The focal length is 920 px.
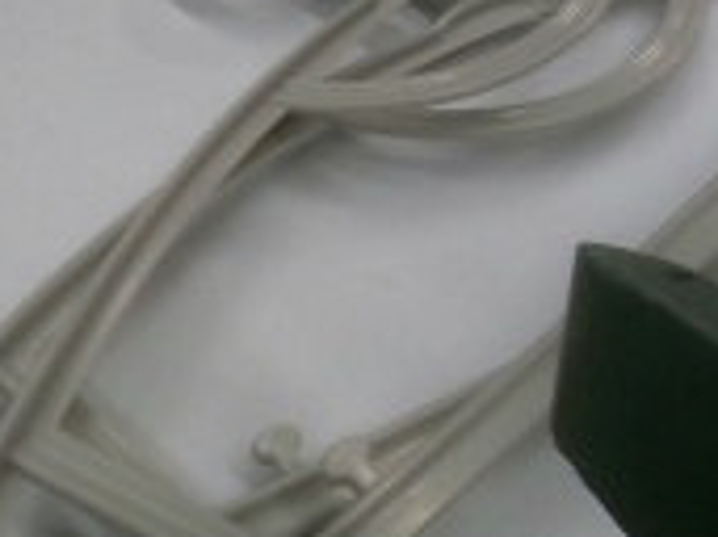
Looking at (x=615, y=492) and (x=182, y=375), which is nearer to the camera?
(x=615, y=492)

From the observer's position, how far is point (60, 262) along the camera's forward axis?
21.2 centimetres

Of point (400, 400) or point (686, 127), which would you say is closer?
point (400, 400)

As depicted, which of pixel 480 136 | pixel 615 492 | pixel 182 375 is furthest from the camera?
pixel 480 136

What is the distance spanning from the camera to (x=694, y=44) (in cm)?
27.0

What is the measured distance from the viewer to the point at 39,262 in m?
0.211

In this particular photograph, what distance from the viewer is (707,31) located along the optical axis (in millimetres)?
273

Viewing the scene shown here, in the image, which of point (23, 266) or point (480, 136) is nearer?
point (23, 266)

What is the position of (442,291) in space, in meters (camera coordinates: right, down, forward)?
(0.017, 0.005, 0.216)

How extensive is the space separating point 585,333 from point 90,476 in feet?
0.322

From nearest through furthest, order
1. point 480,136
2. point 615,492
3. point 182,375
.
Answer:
point 615,492, point 182,375, point 480,136

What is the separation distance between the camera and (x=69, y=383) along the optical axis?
175 mm

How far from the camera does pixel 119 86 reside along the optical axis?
0.248 meters

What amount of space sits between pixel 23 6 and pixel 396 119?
126mm

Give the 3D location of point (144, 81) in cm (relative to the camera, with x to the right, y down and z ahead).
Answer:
(-6.1, -5.3, 25.0)

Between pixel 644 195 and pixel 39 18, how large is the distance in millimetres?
175

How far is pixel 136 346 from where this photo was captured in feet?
0.660

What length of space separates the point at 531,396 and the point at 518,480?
0.026m

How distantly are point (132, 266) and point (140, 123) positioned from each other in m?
0.061

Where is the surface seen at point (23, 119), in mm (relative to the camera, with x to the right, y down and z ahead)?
(-92, -41, 238)

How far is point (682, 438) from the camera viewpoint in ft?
0.286

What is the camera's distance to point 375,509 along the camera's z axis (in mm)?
161
